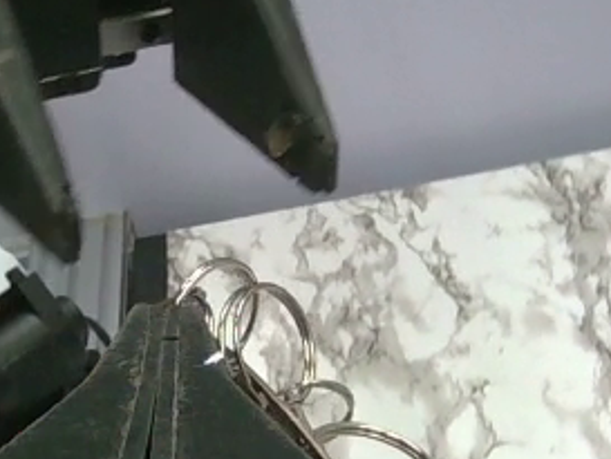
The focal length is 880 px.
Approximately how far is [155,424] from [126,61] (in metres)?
0.163

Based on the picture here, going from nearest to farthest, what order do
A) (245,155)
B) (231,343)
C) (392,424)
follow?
(392,424) → (231,343) → (245,155)

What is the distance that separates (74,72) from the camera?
0.732 feet

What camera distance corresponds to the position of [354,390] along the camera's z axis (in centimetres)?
62.7

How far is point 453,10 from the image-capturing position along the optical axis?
0.767m

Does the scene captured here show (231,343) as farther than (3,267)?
Yes

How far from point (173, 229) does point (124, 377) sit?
0.760m

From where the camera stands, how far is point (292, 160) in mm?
187

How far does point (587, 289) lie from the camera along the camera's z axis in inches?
26.76

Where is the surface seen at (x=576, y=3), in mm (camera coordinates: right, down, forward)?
(230, -194, 779)

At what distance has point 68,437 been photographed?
0.089m

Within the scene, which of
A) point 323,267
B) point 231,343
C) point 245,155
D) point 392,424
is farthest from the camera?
point 245,155

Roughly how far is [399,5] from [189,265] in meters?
0.287

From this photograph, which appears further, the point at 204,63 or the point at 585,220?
the point at 585,220

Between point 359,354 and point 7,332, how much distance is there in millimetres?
262

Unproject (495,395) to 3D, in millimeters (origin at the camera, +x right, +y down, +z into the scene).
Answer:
(125, 111, 609)

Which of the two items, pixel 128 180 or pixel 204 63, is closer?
pixel 204 63

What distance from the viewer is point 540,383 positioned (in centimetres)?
61.2

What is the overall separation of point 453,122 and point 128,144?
0.300m

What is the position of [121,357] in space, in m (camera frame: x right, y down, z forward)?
(-0.025, 0.017, 0.117)

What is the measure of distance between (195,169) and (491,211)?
0.882ft

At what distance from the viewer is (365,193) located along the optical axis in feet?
2.824

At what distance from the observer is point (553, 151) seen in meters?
0.862
